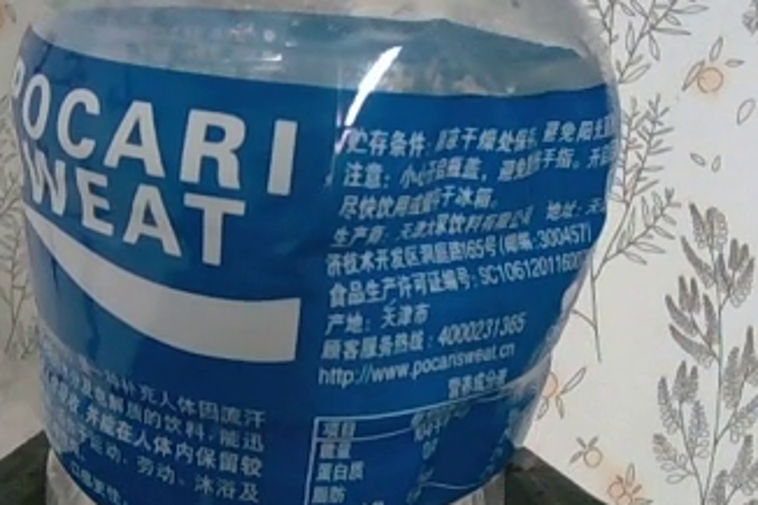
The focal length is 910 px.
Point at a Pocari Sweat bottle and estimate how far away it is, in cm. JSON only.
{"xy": [315, 110], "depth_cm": 7.0}
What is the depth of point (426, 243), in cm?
7.6
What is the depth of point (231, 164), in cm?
7.2
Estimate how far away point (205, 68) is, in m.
0.071
